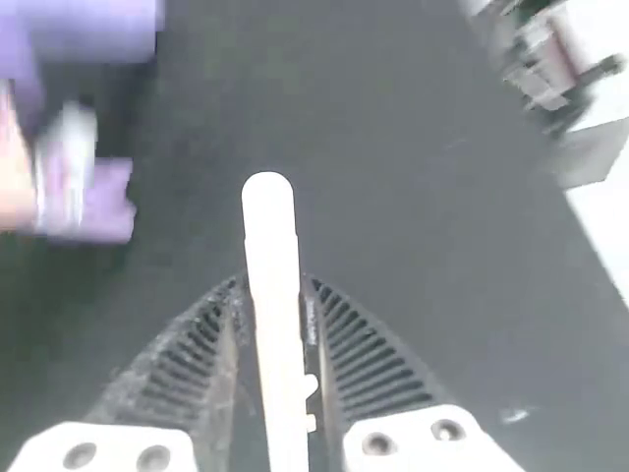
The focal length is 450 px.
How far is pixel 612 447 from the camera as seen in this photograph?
14.24 inches

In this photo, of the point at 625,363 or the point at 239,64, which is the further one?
the point at 625,363

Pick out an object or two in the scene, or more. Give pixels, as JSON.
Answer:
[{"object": "white pen", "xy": [267, 226]}]

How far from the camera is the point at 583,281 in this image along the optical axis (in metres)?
0.364

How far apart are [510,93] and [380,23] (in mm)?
123

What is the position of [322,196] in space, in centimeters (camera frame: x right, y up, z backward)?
(0.9, 2.2, -26.7)

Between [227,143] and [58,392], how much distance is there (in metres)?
0.145

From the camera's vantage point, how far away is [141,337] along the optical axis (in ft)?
0.712

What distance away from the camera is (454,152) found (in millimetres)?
316

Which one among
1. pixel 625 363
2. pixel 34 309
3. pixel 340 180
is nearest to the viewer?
pixel 34 309

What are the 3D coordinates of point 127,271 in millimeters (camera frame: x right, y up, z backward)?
(-88, -19, -217)

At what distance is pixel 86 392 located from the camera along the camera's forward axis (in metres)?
0.204

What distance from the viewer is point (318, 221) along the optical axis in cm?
26.4

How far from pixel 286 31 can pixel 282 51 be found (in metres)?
0.013

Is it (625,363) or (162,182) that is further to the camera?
(625,363)

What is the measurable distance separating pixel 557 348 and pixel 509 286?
0.068 m

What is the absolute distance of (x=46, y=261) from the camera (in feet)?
0.665

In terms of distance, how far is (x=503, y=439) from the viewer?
31.1 cm
